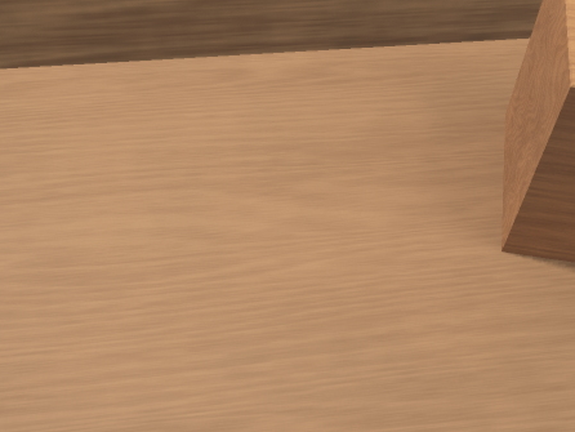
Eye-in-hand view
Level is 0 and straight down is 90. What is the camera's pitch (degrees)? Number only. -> 51
